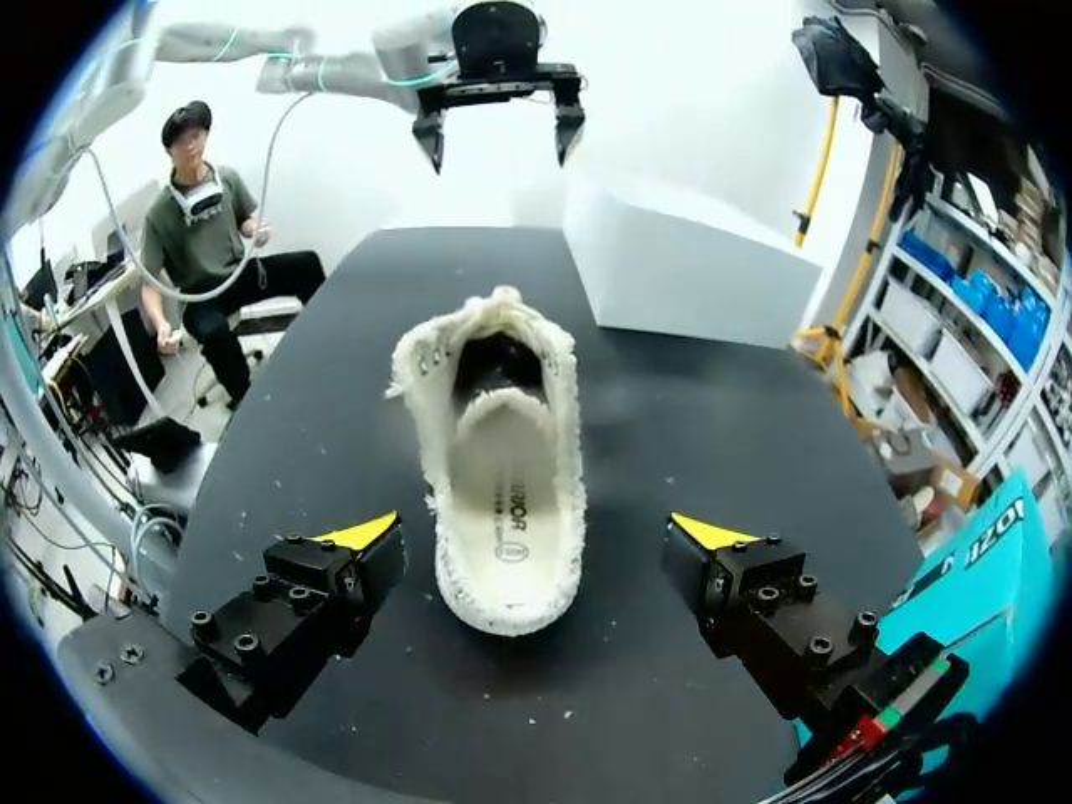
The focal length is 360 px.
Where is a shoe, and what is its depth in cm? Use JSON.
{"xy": [498, 469], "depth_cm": 19.7}
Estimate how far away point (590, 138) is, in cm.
118.4
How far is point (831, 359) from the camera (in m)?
1.68
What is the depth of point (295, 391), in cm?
26.5
